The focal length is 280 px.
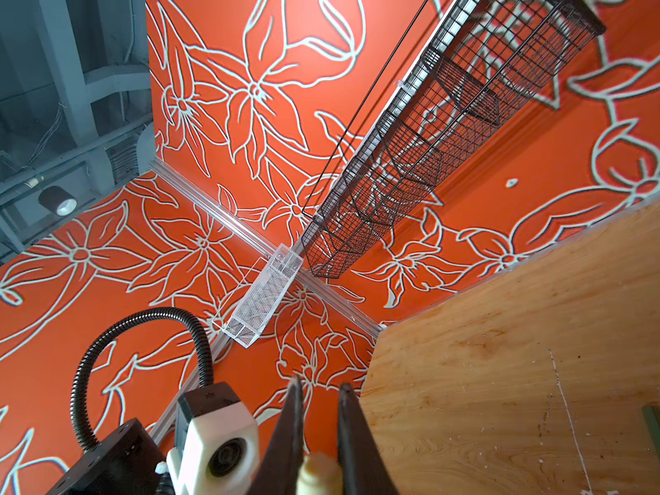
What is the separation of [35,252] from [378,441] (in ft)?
3.091

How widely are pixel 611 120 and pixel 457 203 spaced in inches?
9.65

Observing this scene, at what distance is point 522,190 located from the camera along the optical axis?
52.4 cm

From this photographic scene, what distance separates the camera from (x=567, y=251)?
0.501 meters

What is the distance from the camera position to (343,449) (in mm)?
72

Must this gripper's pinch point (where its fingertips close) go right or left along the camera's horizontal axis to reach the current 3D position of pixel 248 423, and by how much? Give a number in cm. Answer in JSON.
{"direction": "left", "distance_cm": 3.9}

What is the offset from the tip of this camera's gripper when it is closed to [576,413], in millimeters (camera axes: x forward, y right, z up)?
(261, 306, -142)

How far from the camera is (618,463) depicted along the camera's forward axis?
30.3cm

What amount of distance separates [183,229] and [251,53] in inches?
21.47

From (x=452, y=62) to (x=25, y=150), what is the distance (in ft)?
10.108

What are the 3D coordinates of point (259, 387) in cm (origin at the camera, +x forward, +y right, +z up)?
(76.8, -19.6, -35.9)

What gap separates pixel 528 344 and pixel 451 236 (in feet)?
0.844

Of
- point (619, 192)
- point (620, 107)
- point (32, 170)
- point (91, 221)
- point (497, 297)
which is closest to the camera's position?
point (620, 107)

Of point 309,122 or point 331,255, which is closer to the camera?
point 309,122

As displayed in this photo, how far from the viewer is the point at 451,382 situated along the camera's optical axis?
1.837 ft

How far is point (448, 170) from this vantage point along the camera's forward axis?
53.4 cm

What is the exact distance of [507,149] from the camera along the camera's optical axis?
491 mm

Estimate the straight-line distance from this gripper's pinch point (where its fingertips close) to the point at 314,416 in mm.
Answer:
811

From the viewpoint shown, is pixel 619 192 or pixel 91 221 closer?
pixel 619 192

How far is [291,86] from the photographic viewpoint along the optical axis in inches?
22.42

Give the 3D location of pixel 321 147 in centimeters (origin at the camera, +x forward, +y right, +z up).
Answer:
(63.3, -2.2, 21.6)

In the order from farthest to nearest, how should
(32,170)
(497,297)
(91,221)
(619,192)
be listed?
(32,170), (91,221), (497,297), (619,192)

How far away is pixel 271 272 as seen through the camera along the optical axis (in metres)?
0.790

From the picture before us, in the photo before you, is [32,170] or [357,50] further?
[32,170]

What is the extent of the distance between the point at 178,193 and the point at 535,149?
97.3 centimetres

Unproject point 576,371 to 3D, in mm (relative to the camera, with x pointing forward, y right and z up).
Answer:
(383, 326, -153)

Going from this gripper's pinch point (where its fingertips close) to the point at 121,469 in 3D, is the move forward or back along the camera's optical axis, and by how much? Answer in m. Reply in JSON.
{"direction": "forward", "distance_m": 0.094}
